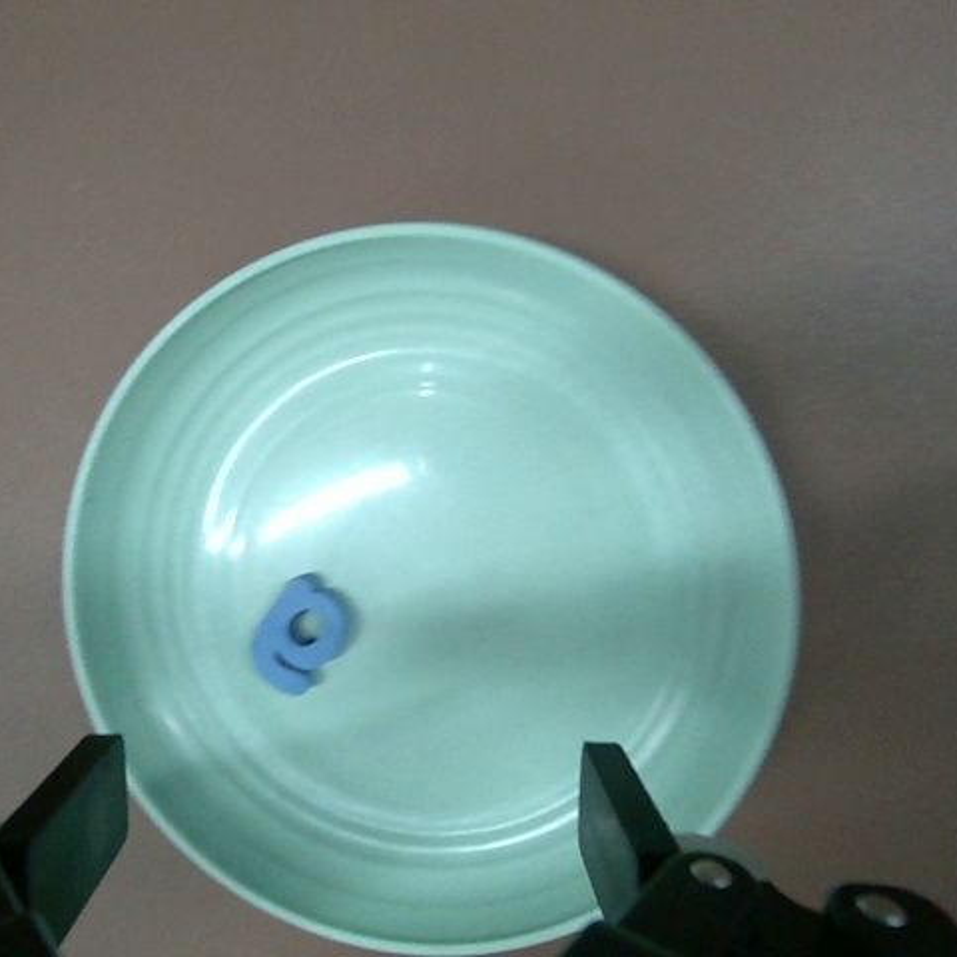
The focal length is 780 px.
gripper centering move for the green plate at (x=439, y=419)	2.1 cm right / 7.6 cm up.
the green plate depth	22.4 cm.
